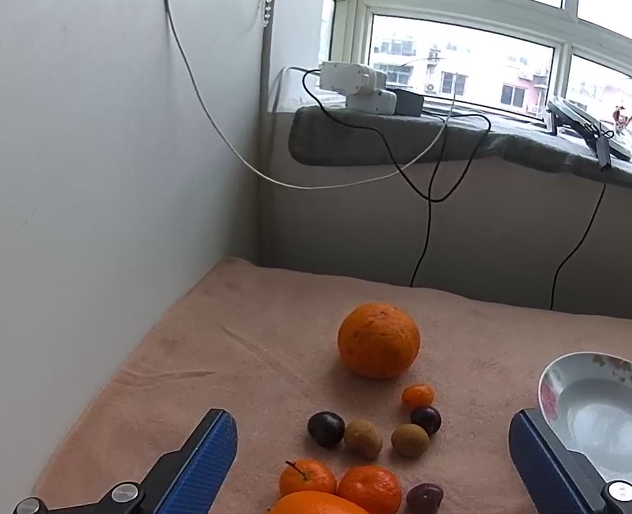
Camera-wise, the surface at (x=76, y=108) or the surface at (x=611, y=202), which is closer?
The surface at (x=76, y=108).
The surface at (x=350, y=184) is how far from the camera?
About 57.3 cm.
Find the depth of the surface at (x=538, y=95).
About 110.7 cm.
